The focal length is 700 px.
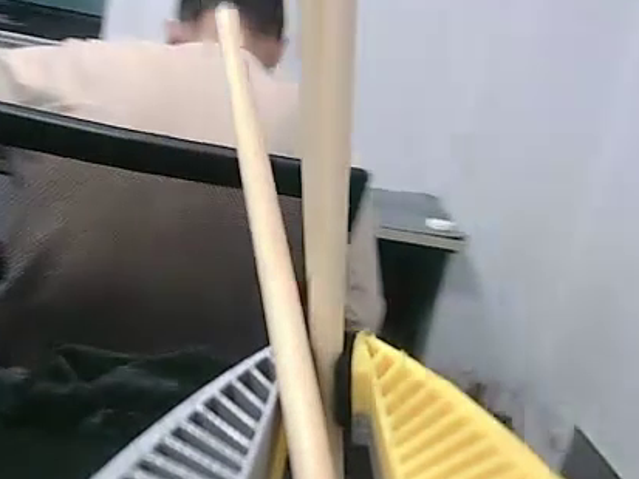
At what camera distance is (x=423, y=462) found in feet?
0.314

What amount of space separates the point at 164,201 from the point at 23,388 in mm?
237

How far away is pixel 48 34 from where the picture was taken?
8.792 feet

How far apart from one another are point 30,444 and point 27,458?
0.017 m

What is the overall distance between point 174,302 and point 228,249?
3.06 inches

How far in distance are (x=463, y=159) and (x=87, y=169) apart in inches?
72.53

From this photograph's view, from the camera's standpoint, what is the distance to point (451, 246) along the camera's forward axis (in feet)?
6.778

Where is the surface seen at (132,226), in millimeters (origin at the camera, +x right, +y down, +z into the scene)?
(-176, -13, 676)

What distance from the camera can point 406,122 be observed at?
2339mm

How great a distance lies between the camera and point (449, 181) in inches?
93.43

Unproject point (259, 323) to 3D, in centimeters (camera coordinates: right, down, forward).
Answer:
(-6.2, 8.7, 73.5)

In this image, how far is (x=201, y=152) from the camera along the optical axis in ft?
2.129

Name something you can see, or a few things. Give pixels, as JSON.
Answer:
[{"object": "held chopsticks", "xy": [317, 139]}]

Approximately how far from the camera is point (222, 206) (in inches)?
26.69

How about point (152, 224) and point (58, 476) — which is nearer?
point (58, 476)

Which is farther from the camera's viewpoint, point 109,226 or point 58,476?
point 109,226

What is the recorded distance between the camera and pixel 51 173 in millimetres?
669

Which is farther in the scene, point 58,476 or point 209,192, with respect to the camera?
point 209,192
